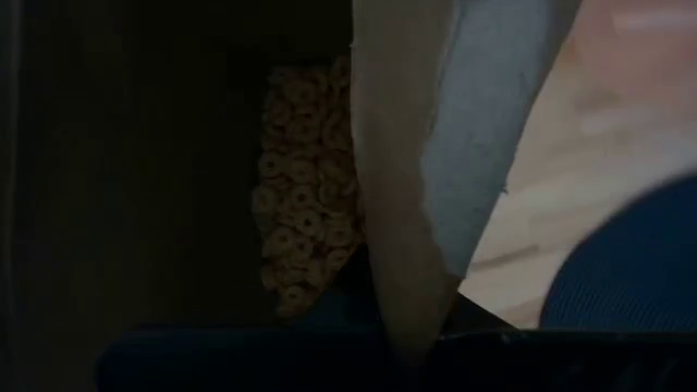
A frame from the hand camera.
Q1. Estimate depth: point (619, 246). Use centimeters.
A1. ~33.1 centimeters

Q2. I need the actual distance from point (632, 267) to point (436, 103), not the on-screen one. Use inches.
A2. ~15.2 inches

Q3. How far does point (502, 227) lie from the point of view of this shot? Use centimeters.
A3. ~34.4 centimeters

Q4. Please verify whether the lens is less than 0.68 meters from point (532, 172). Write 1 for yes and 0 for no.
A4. 1

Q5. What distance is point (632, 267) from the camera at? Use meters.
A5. ~0.332 meters

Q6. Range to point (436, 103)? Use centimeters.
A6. ~5.4 centimeters

